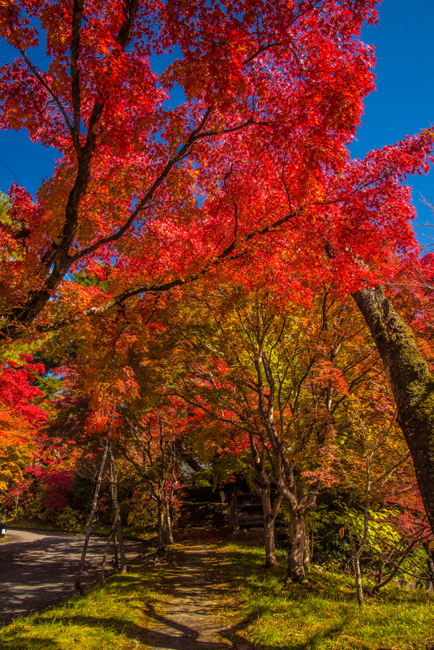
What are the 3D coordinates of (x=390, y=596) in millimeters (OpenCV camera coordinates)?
(3472, 5427, 6621)

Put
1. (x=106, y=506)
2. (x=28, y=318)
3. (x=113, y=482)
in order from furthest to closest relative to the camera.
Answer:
(x=106, y=506)
(x=113, y=482)
(x=28, y=318)

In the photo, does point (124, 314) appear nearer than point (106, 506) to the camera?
Yes

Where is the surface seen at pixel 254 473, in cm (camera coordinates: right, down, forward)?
(126, 504, 1120)

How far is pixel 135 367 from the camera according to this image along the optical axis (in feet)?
32.0

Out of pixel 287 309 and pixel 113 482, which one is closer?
pixel 287 309

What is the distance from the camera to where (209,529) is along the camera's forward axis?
17.7 m

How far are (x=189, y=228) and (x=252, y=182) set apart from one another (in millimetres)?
1474

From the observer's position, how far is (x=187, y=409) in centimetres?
1241

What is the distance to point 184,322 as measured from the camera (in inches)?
336

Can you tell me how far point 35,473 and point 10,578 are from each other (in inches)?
566

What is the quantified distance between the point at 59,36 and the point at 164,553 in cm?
1354

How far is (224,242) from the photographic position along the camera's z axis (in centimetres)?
645

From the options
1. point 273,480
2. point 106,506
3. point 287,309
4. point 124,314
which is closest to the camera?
point 124,314

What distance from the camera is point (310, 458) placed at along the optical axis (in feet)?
22.3

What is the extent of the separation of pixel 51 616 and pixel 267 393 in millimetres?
6576

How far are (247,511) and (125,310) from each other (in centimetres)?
1299

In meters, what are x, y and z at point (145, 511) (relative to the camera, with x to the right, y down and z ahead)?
(-3.64, 9.54, 16.89)

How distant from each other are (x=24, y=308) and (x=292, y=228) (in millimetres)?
4160

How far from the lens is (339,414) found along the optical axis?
829 centimetres

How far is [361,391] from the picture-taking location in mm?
7711

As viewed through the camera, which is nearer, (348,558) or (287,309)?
(287,309)

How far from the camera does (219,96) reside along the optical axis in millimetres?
3695
